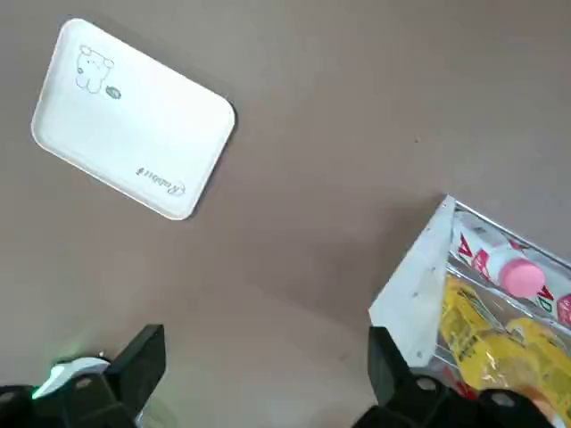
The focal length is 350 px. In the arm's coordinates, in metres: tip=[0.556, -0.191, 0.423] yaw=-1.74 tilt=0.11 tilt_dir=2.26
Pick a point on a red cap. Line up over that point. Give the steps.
Red cap: pixel (522, 278)
Where the gripper would land: (305, 195)
Error right in the picture ≈ 0.238 m
Error up in the picture ≈ -0.057 m
Picture right, in the arm's axes = (cos(yaw), sin(yaw)) = (cos(-1.74), sin(-1.74)) = (-0.168, -0.986)
Picture up, in the arm's axes = (-sin(yaw), cos(yaw)) = (0.986, -0.168)
Move = error right × picture right + error up × picture up = 0.238 × (-0.168, -0.986) + (-0.057) × (0.986, -0.168) = (-0.096, -0.225) m
Goal = tip + move = (0.556, -0.191) + (-0.096, -0.225) = (0.460, -0.416) m
Distance to move = √((-0.096)² + (-0.225)²) = 0.245 m
Lined up before the move (within 0.02 m)? 0.245 ≥ 0.02, so no
